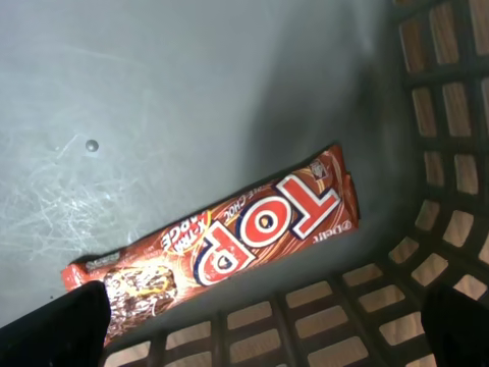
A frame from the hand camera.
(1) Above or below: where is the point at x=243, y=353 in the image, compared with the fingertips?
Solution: In the image, the point at x=243, y=353 is below the fingertips.
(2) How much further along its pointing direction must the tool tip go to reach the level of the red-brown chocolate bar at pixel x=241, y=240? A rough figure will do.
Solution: Estimated 9cm.
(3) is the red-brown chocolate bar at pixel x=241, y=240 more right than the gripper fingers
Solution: No.
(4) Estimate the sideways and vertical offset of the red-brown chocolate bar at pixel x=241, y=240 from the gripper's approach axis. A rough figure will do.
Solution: Go 1cm left and 4cm down.
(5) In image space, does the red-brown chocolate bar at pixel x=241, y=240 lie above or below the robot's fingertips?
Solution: The red-brown chocolate bar at pixel x=241, y=240 appears above the robot's fingertips in the image.
